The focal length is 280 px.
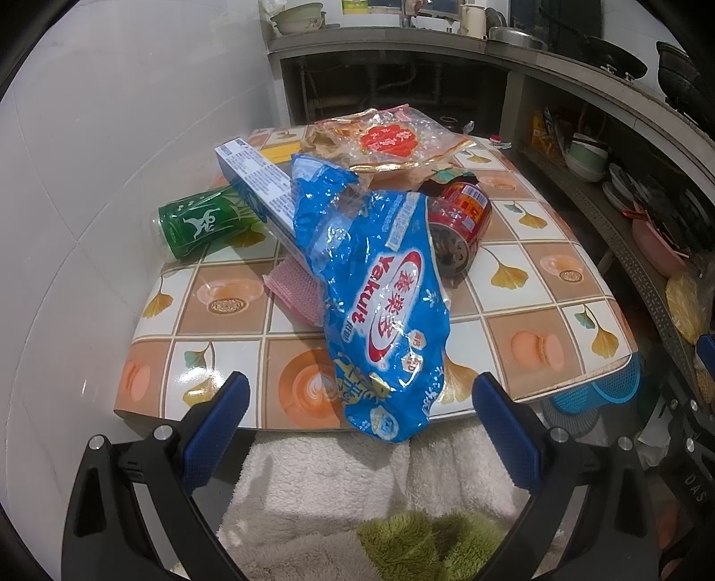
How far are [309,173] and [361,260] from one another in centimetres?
8.2

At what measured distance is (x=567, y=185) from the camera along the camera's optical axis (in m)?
0.664

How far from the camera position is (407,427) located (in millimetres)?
135

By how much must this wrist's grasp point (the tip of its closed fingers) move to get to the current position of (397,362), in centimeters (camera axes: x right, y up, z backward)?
(2.2, 0.1, -1.8)

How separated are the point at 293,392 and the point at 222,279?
153 mm

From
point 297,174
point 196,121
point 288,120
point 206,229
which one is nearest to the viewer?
point 297,174

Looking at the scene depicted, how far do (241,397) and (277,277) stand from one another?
161 mm

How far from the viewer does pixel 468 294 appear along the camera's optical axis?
0.819 feet

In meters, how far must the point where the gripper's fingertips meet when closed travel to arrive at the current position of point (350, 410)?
0.047

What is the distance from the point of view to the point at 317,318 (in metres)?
0.211

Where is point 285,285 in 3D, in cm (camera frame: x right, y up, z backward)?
(-6.4, 1.4, -23.8)

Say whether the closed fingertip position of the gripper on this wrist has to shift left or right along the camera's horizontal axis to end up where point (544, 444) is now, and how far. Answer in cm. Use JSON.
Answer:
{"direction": "right", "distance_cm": 5.4}

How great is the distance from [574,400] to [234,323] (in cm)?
80.4

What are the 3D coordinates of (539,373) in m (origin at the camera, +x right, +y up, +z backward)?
(0.157, -0.063, -0.194)

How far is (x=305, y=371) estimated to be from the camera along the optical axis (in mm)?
211

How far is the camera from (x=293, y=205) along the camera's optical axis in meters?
0.202

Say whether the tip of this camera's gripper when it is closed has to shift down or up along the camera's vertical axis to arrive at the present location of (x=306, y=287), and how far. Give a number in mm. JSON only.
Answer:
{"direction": "up", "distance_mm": 46}

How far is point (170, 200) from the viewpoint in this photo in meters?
0.345

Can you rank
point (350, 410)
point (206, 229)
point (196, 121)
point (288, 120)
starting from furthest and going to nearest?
point (288, 120) > point (196, 121) > point (206, 229) > point (350, 410)

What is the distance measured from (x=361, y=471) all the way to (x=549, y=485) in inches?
6.33

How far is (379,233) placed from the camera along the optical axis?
180 millimetres

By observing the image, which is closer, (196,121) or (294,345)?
(294,345)

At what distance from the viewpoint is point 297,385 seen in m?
0.204

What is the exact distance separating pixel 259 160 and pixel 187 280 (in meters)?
0.155

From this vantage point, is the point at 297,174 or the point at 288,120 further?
the point at 288,120

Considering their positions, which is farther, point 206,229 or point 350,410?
point 206,229

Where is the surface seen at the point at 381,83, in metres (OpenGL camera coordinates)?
(0.125, 1.140, -1.108)
